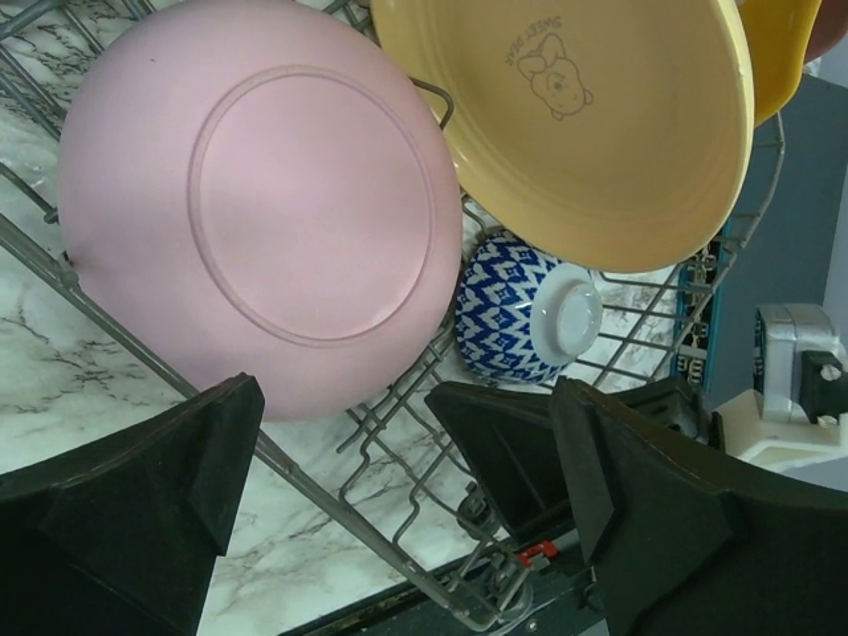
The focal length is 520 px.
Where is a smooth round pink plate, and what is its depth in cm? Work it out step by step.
Location: (260, 212)
Opposite edges: (101, 59), (428, 338)
Size in pixels = √((428 - 101)² + (338 - 59)²) = 430 px
True size ≈ 18.5 cm
Depth = focal length · true size / size in pixels = 520 · 18.5 / 430 = 22.4 cm
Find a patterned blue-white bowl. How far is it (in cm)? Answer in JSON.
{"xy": [528, 305], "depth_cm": 32.4}
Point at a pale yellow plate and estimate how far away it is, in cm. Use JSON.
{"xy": [599, 133], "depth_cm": 23.9}
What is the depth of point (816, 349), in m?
0.188
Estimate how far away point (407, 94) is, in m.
0.260
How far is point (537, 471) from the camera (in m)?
0.246
